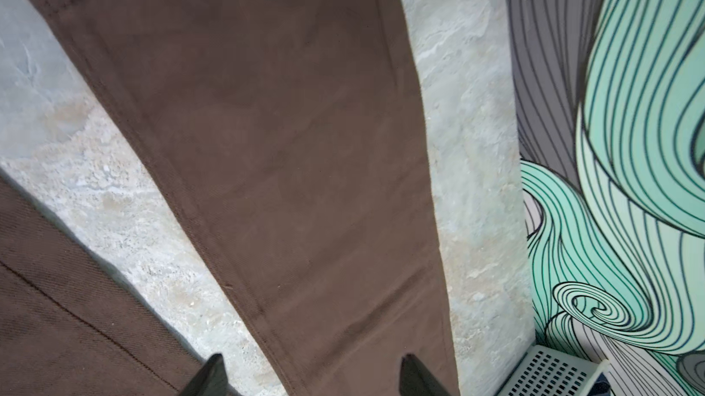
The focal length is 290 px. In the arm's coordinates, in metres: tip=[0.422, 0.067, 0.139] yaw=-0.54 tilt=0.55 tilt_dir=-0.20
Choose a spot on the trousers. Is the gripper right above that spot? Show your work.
Trousers: pixel (263, 138)
Where the gripper would land: (216, 232)
Error right in the image ≈ 0.036 m
Error up in the image ≈ 0.058 m
Image right, in the arm's axes = (cos(yaw), sin(yaw)) = (cos(-0.54), sin(-0.54)) = (0.858, -0.514)
Image up, in the arm's axes = (-sin(yaw), cos(yaw)) = (0.514, 0.858)
Move = error right × image right + error up × image up = 0.036 × (0.858, -0.514) + 0.058 × (0.514, 0.858) = (0.061, 0.031) m
Goal = tip + move = (0.422, 0.067) + (0.061, 0.031) = (0.483, 0.098) m
Distance to move = √(0.061² + 0.031²) = 0.068 m
Lined up (within 0.02 m)? 0.068 ≥ 0.02, so no
